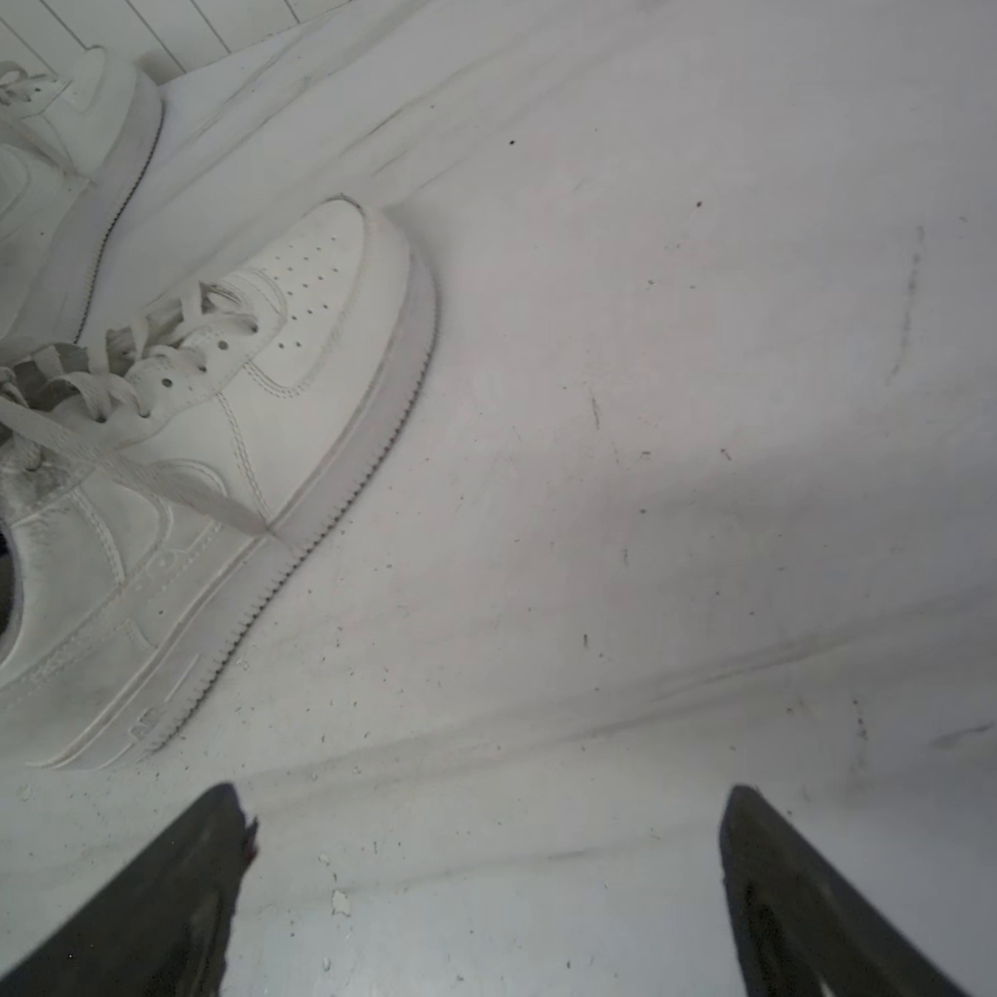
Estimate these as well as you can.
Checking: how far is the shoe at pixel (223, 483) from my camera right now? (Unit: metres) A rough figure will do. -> 0.23 m.
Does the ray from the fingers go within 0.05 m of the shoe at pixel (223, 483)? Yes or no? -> No.
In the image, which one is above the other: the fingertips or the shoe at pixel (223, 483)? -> The shoe at pixel (223, 483).
